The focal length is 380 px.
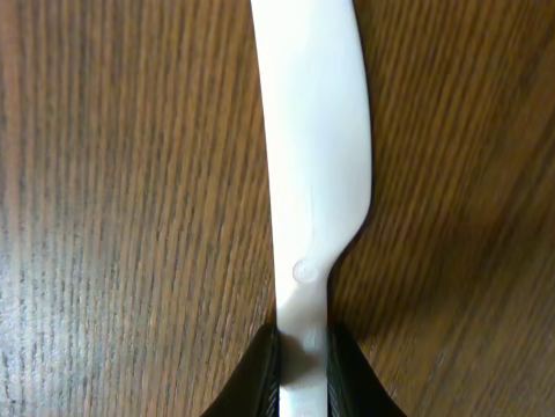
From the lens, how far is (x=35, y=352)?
3.74 inches

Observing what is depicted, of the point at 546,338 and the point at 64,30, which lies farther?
the point at 546,338

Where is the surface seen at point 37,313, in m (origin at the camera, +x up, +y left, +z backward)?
(-0.024, 0.056, -0.091)

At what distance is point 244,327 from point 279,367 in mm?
13

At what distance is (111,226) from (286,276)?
0.040 metres

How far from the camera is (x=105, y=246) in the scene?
0.086 metres

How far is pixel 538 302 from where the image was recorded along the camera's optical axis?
97 mm

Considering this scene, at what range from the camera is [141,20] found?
7.1 centimetres

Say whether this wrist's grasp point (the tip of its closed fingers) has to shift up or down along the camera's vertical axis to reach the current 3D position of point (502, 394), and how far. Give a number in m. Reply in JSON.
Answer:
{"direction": "down", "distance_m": 0.022}

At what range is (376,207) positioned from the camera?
85 mm

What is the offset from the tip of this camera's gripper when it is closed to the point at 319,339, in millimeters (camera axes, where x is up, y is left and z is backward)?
(1, -4, 1)

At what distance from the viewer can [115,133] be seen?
7.8 cm

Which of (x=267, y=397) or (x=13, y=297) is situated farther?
(x=13, y=297)

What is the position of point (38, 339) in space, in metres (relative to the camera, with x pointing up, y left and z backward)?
(-0.031, 0.057, -0.094)

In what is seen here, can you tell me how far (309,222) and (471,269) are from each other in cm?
4.5

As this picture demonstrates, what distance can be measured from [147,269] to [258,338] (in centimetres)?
3.0

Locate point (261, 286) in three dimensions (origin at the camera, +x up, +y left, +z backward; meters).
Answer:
(-0.019, 0.004, -0.091)

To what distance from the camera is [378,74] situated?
0.246 feet

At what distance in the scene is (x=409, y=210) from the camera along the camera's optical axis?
8.6cm

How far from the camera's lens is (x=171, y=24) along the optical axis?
7.1 cm

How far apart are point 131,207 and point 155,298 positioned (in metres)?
0.023

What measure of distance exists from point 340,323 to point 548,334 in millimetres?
64

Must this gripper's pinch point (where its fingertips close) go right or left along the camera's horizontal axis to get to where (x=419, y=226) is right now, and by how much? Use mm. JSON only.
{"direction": "right", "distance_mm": 27}

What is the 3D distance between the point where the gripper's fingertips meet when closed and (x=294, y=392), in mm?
15
